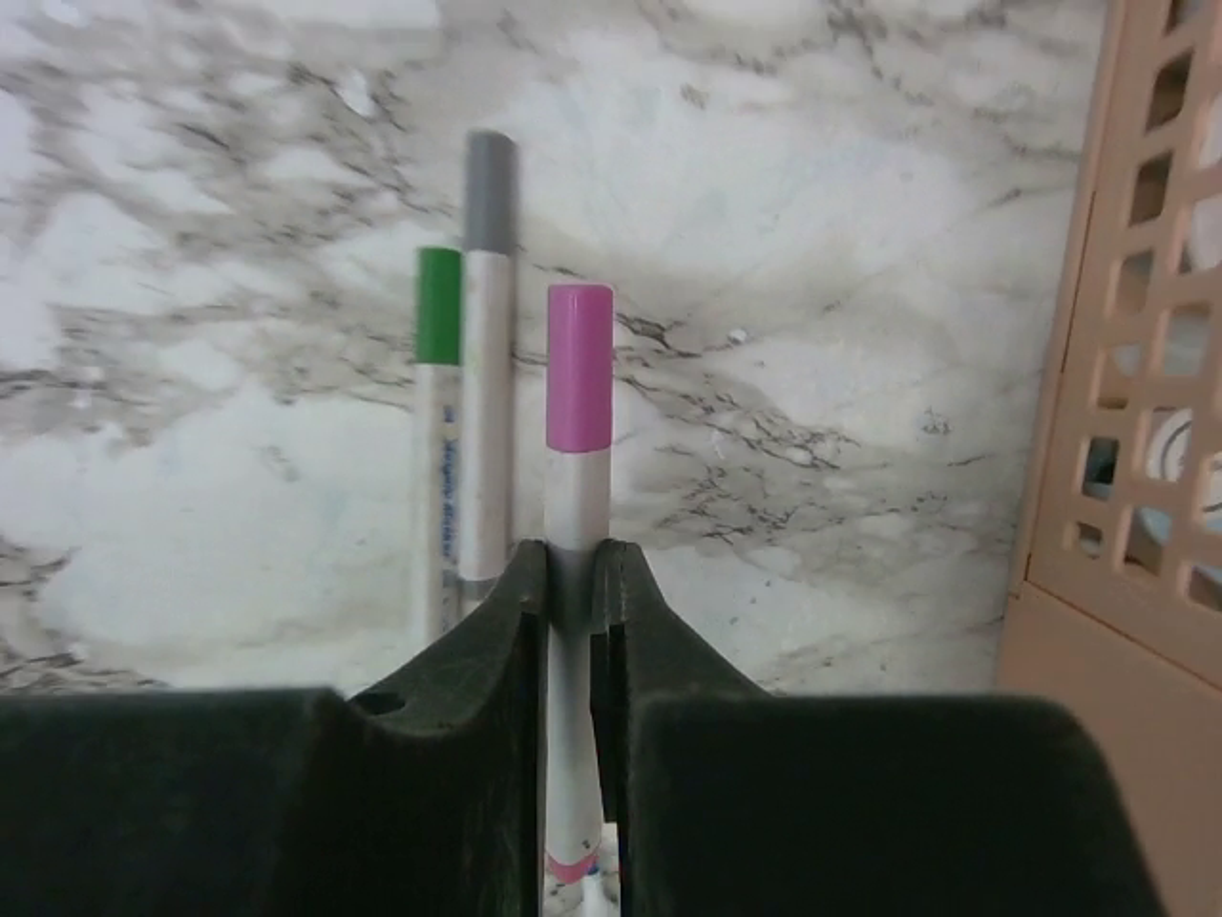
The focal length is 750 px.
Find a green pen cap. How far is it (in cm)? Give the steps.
Location: (440, 266)
Edges: (439, 247), (439, 363)
Size in the image = 363 − 247 = 116 px
Real size ≈ 3.0 cm
Distance from the camera = focal length × real size ÷ size in the image = 750 × 3.0 ÷ 116 = 19.4 cm
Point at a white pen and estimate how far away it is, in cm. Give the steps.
Location: (489, 234)
Edges: (465, 372), (511, 373)
Size in the image = √((511 − 465)² + (373 − 372)²) = 46 px
Real size ≈ 1.2 cm
Distance from the camera = focal length × real size ÷ size in the image = 750 × 1.2 ÷ 46 = 19.6 cm
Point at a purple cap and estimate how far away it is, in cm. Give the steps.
Location: (579, 306)
Edges: (578, 452), (581, 285)
Size in the image = √((581 − 578)² + (452 − 285)²) = 167 px
Real size ≈ 3.0 cm
Distance from the camera = focal length × real size ÷ size in the image = 750 × 3.0 ÷ 167 = 13.5 cm
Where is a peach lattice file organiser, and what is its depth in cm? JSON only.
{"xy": [1114, 616], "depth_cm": 15.5}
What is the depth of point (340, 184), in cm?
20.4
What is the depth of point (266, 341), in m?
0.210
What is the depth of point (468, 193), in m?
0.194
